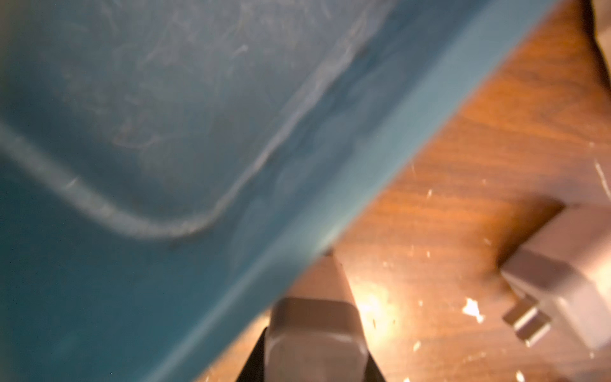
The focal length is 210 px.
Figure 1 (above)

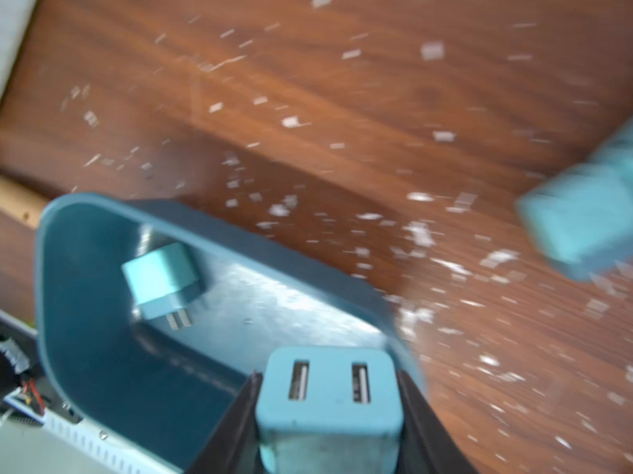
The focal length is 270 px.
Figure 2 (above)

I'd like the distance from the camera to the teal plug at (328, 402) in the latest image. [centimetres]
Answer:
The camera sees the teal plug at (328, 402) in the latest image at a depth of 7.0 cm.
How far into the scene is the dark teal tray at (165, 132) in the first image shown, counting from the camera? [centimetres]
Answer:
Measured from the camera, the dark teal tray at (165, 132) in the first image shown is 7.8 cm away.
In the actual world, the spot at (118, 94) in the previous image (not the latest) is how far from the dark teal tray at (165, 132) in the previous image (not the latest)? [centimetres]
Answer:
Taking depth into account, the spot at (118, 94) in the previous image (not the latest) and the dark teal tray at (165, 132) in the previous image (not the latest) are 1.8 cm apart.
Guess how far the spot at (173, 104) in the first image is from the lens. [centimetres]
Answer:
The z-distance from the camera to the spot at (173, 104) in the first image is 7.6 cm.
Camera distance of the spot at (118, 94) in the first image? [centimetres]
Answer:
The camera is separated from the spot at (118, 94) in the first image by 7.4 cm.
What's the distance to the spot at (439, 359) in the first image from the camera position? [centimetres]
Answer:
The picture puts the spot at (439, 359) in the first image at a depth of 11.7 cm.
